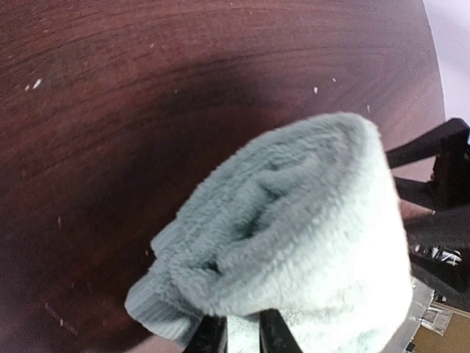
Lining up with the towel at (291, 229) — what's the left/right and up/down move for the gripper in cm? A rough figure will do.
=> right 1cm, then up 5cm
